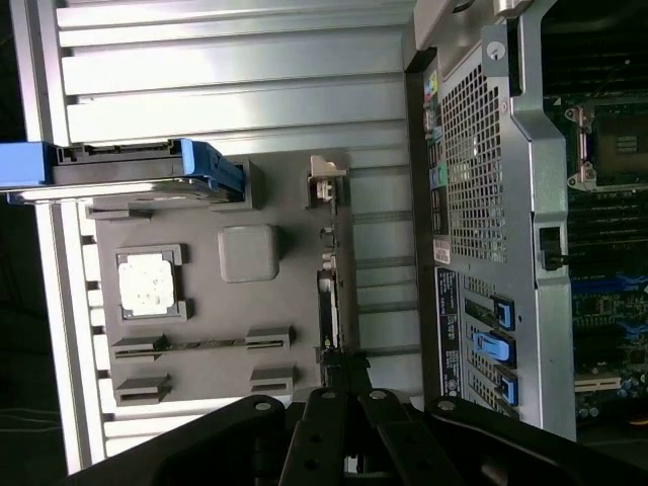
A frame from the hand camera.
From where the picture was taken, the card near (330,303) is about 11 inches away.
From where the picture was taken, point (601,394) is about 13 inches away.
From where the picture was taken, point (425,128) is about 13 inches away.
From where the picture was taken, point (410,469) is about 3 inches away.
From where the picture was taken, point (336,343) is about 11 inches away.
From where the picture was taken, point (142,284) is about 13 inches away.
